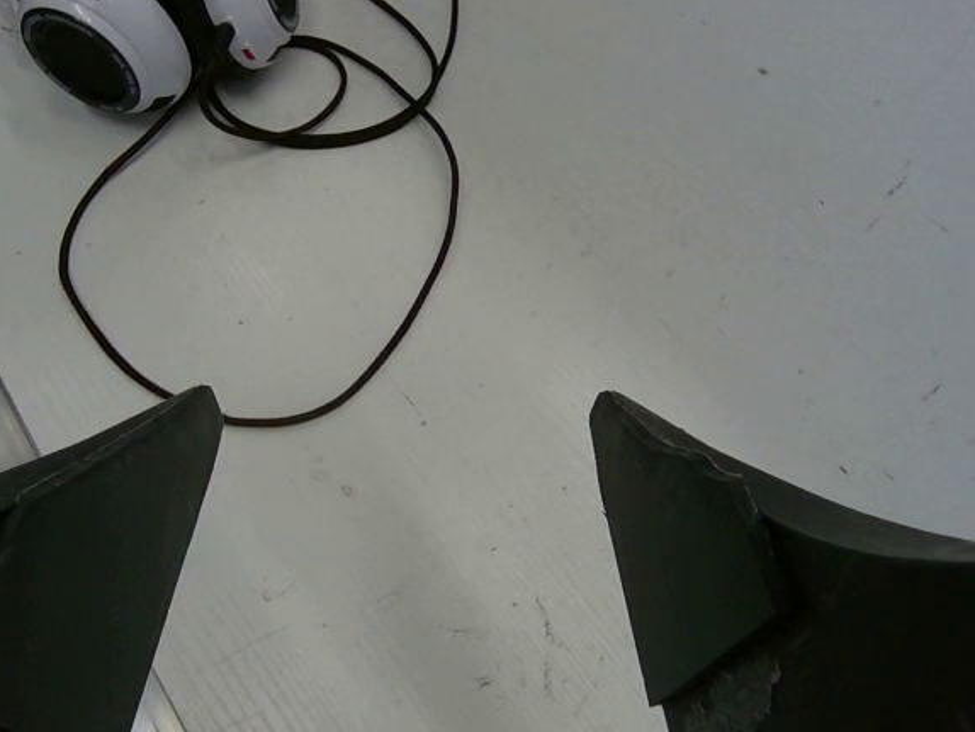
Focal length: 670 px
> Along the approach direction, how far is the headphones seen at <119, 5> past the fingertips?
0.260 metres
